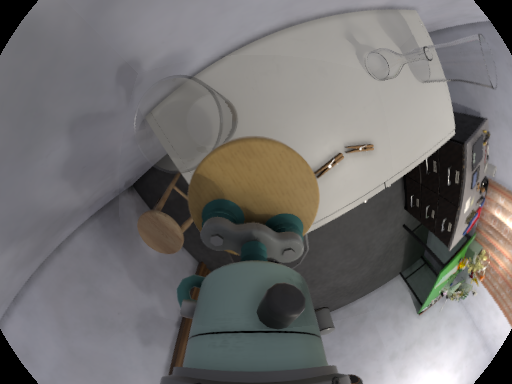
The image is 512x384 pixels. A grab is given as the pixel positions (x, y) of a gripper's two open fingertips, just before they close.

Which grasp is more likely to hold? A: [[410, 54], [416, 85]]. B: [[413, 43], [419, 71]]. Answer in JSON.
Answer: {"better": "B", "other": "finger_hits_object"}

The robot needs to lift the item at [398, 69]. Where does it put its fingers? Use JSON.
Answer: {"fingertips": [[410, 43], [419, 68]]}

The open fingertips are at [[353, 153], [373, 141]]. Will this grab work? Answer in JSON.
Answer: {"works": false, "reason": "slips"}

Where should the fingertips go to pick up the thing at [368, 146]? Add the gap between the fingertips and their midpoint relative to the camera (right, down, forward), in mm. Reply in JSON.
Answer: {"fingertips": [[359, 139], [359, 156]], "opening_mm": 36, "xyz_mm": [218, -93, 316]}

